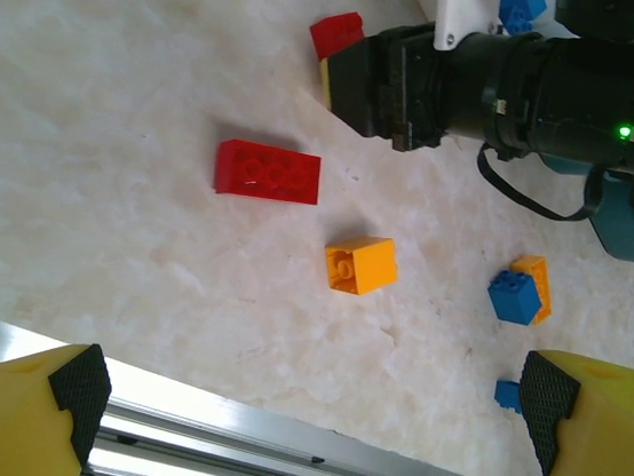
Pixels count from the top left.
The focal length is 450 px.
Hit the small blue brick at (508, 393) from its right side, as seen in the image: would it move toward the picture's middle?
yes
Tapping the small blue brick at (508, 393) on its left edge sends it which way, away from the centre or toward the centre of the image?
away from the centre
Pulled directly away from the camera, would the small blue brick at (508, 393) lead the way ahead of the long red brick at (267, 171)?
yes
